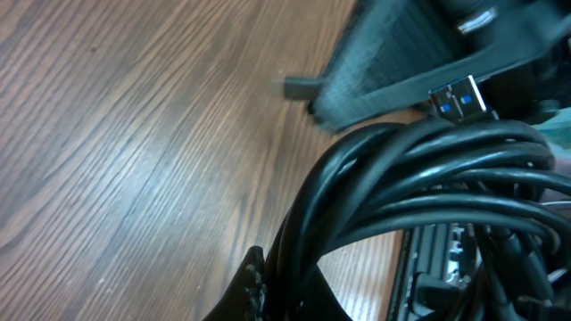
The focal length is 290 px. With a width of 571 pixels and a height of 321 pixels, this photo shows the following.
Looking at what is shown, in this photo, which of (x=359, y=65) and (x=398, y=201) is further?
(x=359, y=65)

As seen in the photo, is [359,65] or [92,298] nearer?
[359,65]

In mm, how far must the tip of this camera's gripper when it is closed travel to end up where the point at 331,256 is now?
241

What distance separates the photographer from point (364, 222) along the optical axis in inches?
3.42

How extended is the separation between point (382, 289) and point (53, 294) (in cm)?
31.6

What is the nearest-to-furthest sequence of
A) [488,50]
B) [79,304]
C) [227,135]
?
[488,50]
[79,304]
[227,135]

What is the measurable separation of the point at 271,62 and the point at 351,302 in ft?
0.968

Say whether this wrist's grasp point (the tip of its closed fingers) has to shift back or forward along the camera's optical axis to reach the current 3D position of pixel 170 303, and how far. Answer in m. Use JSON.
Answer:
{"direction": "forward", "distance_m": 0.159}

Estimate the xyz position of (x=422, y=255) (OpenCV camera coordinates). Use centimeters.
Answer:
(16.1, 11.2, 34.2)

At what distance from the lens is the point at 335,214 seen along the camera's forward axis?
79mm

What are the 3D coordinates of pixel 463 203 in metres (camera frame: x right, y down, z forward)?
(0.057, 0.014, 0.092)

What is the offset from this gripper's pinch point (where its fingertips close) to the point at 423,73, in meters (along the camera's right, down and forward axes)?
(0.054, -0.067, 0.015)

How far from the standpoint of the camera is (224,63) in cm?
33.8

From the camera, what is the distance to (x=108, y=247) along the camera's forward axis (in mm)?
249

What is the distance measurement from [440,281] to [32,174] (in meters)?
0.426

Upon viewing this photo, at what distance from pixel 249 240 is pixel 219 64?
7.88 inches

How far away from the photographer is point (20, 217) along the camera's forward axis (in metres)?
0.233

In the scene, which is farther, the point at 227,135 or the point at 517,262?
the point at 227,135

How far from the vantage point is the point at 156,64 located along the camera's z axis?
0.308 m

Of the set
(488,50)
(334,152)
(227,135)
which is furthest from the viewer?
(227,135)

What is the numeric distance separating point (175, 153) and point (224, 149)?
0.050 metres

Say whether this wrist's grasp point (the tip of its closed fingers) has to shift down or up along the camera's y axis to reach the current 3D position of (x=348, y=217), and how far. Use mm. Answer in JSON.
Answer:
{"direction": "up", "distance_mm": 18}

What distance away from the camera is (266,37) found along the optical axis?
0.370 metres

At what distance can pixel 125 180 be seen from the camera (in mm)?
267

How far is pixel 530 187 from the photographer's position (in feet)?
0.323

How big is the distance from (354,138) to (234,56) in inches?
11.72

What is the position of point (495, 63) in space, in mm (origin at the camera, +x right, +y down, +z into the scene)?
(76, -35, 105)
